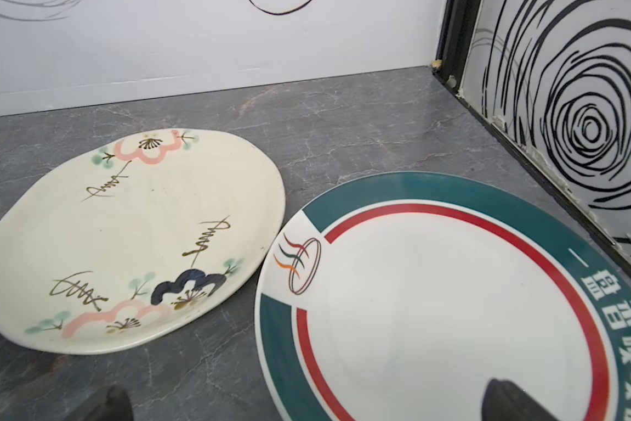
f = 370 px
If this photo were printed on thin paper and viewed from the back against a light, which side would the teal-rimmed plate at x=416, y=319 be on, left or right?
Left.
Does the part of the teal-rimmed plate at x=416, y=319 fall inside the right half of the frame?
Yes.
